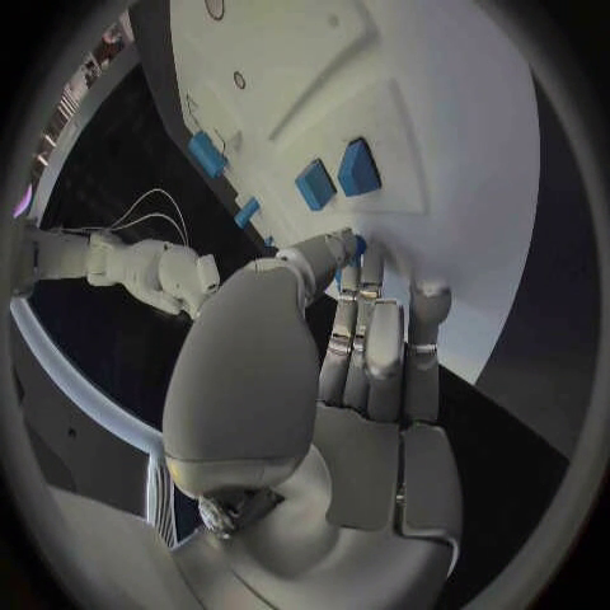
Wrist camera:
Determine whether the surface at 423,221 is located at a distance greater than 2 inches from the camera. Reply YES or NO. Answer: YES
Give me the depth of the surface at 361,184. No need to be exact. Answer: about 3 inches
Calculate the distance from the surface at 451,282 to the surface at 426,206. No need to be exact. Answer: about 2 inches
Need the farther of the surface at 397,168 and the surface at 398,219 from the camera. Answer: the surface at 398,219
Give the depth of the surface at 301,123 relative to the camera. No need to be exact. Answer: about 3 inches
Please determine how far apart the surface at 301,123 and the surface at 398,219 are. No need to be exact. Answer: about 3 inches
